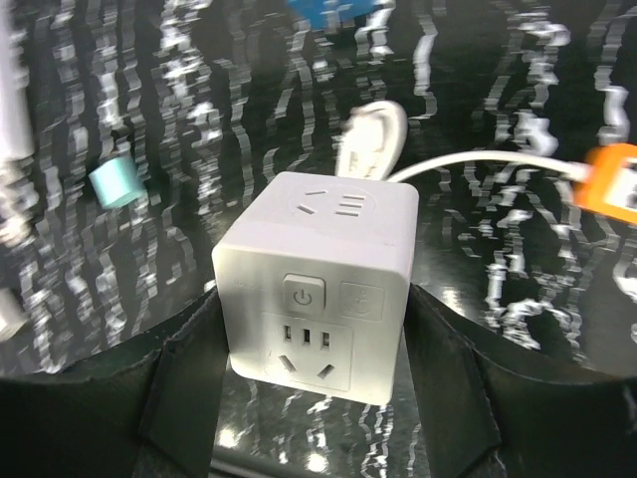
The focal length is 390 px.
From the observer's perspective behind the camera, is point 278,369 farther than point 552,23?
No

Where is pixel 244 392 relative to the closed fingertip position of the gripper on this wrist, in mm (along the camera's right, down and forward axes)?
(-87, 150, 291)

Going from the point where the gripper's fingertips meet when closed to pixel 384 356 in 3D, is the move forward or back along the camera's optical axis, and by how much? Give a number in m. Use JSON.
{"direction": "back", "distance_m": 0.032}

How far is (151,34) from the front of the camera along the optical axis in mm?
418

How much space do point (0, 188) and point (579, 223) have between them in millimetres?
653

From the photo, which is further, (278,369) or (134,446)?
(278,369)

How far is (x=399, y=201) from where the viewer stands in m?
0.13

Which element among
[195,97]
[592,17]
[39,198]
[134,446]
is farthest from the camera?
[39,198]

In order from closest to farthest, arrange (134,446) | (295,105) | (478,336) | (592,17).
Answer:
(134,446)
(478,336)
(592,17)
(295,105)

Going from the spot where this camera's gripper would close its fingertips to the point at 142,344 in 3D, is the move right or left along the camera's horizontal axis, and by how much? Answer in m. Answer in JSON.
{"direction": "left", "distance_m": 0.039}

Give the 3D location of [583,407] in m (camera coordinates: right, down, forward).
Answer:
(0.032, 0.020, 0.047)

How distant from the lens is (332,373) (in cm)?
12.6

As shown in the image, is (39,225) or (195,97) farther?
(39,225)

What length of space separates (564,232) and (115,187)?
443 millimetres

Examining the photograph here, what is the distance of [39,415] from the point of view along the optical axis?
0.157ft

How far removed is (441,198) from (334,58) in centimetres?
16.0

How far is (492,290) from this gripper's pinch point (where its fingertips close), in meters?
0.24

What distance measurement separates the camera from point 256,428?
442mm

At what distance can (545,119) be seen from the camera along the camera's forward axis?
0.993ft

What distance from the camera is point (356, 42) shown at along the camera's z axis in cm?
34.5

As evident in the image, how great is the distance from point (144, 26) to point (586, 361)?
1.765 ft

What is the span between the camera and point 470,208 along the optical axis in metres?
0.33

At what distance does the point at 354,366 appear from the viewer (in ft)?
0.40

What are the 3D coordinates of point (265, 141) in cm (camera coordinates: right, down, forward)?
(-5.7, -10.1, 38.8)

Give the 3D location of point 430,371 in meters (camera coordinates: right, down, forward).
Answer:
(0.030, 0.036, 0.110)

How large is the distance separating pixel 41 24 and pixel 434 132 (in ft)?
1.61

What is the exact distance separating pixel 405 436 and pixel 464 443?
33.4 centimetres
